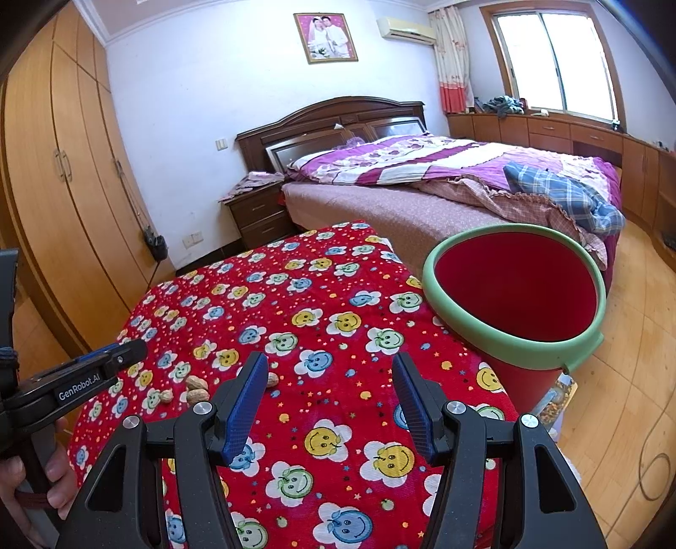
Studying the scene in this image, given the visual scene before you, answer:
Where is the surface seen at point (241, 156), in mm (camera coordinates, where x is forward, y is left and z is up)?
(1880, 753, 1103)

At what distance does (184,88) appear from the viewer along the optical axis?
1392 mm

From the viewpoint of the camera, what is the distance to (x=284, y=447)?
0.180 metres

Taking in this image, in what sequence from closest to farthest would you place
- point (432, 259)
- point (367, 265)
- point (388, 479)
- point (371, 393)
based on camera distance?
point (388, 479)
point (371, 393)
point (432, 259)
point (367, 265)

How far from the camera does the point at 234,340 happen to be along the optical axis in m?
0.313

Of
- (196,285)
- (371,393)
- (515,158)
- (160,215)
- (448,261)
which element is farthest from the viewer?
(160,215)

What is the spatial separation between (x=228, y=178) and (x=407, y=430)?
2.209 metres

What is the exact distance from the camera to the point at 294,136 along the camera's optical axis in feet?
6.468

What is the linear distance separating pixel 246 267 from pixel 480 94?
3.627m

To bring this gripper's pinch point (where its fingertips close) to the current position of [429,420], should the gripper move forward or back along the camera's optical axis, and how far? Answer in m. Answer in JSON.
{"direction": "back", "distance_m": 0.059}

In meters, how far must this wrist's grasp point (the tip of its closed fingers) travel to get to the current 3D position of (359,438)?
0.091

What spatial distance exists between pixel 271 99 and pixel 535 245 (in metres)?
2.300

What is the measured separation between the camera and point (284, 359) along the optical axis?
0.265 m

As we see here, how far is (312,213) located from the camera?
1.506 metres

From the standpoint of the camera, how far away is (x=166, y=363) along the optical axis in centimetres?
30.5

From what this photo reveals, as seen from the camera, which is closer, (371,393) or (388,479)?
(388,479)

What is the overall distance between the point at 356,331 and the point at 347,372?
5.3 centimetres

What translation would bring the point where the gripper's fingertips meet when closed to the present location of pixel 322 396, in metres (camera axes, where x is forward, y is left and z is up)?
(0.086, 0.010, -0.058)

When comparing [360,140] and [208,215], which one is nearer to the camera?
[208,215]

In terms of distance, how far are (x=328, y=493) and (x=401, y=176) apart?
3.736 ft

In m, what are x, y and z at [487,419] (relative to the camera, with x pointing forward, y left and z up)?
(0.069, -0.053, -0.044)

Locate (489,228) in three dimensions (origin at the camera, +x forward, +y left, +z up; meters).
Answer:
(0.339, -0.238, 0.092)

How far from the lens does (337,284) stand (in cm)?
36.0

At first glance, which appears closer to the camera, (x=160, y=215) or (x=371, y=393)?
(x=371, y=393)

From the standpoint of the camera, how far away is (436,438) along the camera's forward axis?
0.212 ft

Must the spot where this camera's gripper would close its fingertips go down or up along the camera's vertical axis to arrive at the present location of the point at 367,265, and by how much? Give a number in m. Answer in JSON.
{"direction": "up", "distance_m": 0.070}

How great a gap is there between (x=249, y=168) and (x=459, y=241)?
204.1cm
